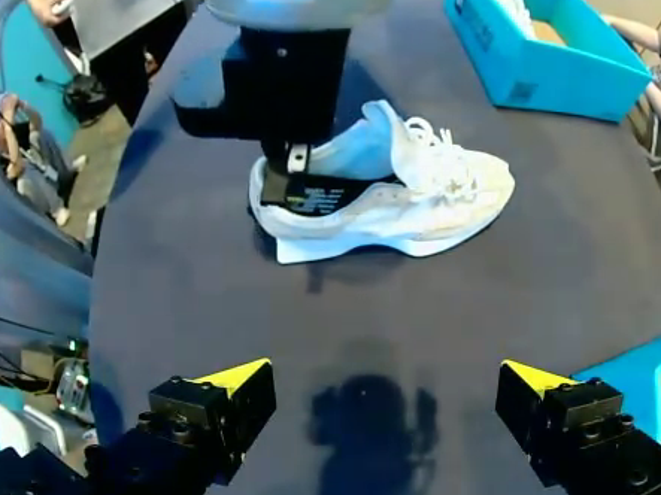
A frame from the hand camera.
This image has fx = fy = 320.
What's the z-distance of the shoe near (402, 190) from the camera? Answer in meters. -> 0.256 m.
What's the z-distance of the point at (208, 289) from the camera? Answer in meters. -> 0.359 m.
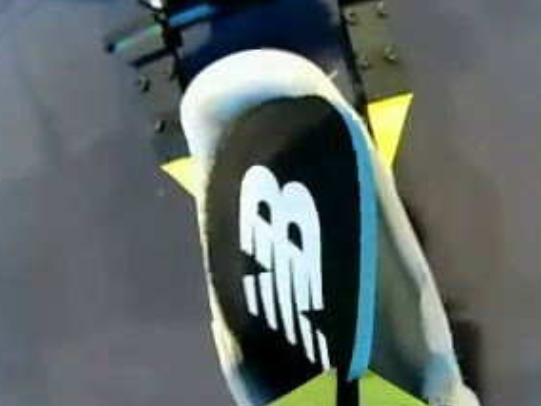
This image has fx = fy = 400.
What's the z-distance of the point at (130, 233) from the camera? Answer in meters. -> 0.247 m.
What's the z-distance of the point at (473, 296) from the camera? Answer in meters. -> 0.202 m.
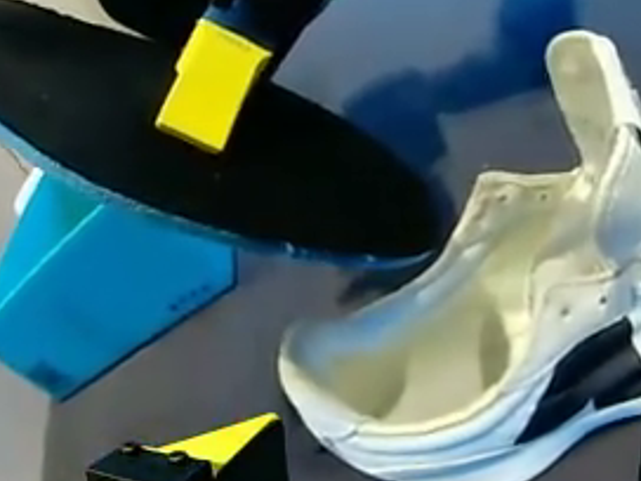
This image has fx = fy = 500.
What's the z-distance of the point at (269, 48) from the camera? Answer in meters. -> 0.155 m.
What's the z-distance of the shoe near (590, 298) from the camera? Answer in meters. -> 0.149 m.
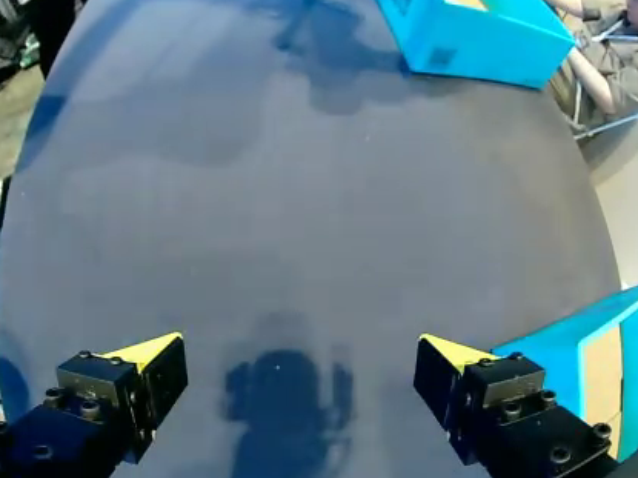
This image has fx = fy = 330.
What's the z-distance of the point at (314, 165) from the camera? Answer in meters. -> 0.376 m.
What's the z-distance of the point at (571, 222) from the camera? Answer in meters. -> 0.401 m.
